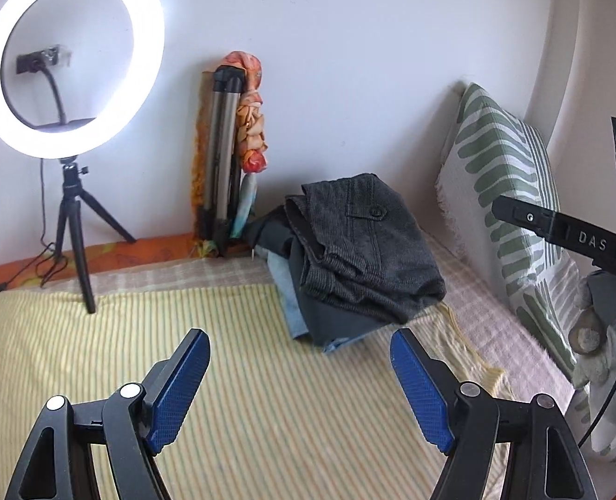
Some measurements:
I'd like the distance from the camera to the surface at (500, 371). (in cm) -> 34.8
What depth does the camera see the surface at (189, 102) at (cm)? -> 34.8
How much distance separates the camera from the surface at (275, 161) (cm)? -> 48.1
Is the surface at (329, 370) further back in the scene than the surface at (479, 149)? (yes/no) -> no
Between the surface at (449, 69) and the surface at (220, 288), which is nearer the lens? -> surface at (220, 288)
